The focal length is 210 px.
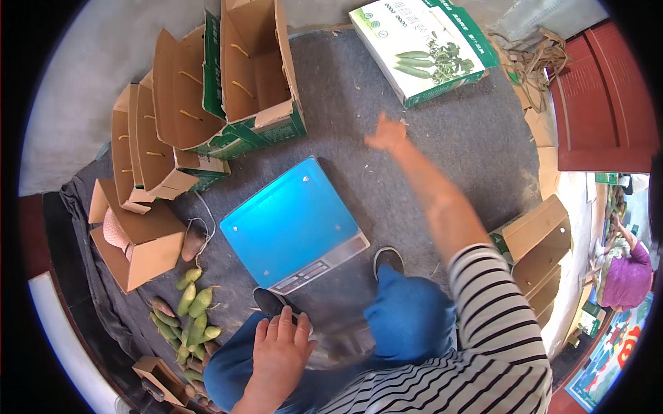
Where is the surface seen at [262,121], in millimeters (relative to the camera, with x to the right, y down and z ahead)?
(-119, -118, 279)

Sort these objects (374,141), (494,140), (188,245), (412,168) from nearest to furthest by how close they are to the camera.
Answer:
(412,168) < (374,141) < (188,245) < (494,140)

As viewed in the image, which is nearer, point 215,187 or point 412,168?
point 412,168

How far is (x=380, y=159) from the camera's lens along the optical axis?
626 mm

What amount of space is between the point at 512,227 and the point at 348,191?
1.584 feet

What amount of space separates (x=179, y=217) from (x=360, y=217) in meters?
0.660

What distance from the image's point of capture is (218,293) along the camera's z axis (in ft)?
2.124

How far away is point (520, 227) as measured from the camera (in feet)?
1.388

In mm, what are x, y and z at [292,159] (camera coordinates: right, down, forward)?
(-155, -128, 620)

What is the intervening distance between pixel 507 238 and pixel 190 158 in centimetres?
80.6

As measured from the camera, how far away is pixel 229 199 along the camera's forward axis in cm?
62.6

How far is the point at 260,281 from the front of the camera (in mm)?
545

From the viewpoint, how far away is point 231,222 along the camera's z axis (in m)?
0.529

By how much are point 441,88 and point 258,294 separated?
0.861m

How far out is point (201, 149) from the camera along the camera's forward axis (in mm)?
456

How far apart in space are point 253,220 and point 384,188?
0.387 m

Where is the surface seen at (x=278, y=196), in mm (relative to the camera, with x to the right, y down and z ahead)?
(-164, -14, 522)

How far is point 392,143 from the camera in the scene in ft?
1.445

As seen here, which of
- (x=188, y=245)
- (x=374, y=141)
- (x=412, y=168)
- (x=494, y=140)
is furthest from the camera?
(x=494, y=140)

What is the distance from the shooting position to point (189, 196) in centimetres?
61.6

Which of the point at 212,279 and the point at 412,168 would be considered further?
the point at 212,279

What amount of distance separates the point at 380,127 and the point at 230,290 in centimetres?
72.4

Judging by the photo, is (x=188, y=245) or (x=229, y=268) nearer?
(x=188, y=245)
